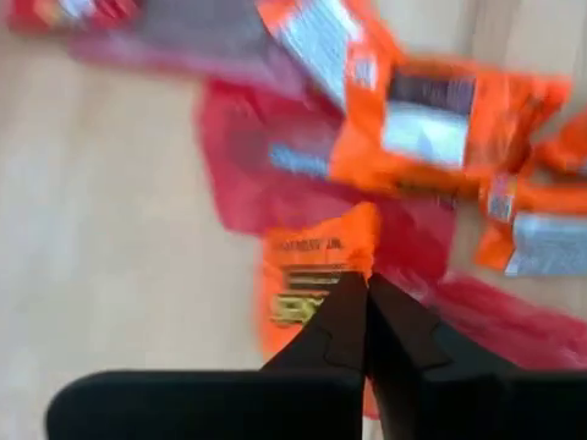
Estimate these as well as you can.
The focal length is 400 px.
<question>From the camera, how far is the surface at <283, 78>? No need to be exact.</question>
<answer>16 centimetres.</answer>
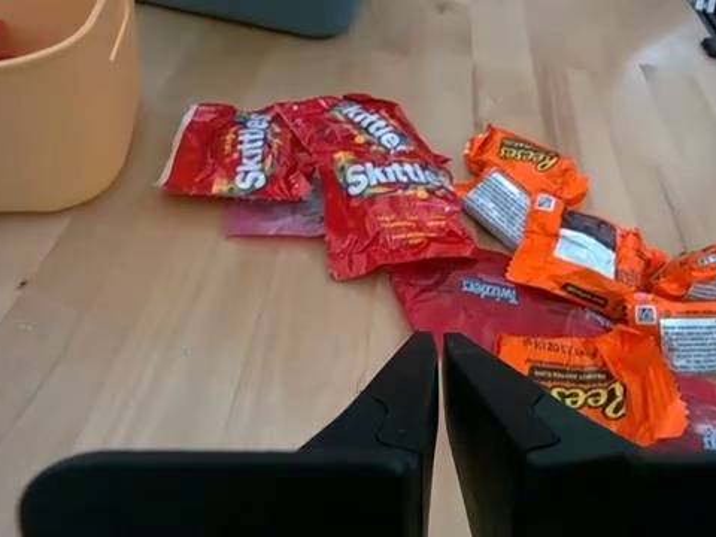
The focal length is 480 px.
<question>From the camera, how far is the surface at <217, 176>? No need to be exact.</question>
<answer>24 centimetres.</answer>
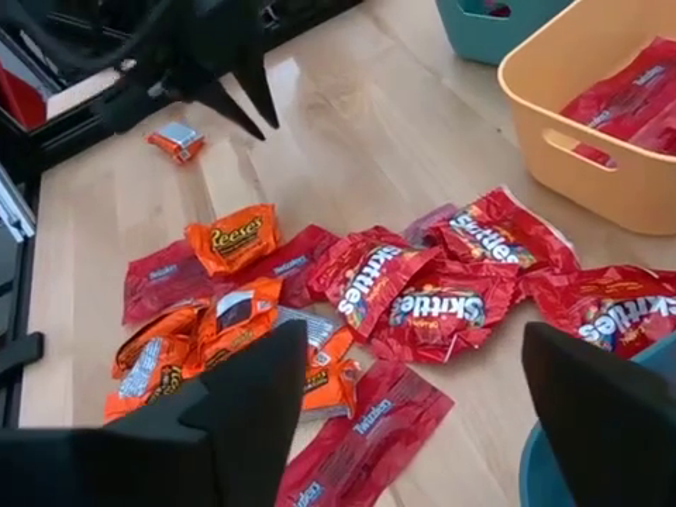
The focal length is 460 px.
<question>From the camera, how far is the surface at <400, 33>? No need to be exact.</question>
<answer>48 centimetres.</answer>
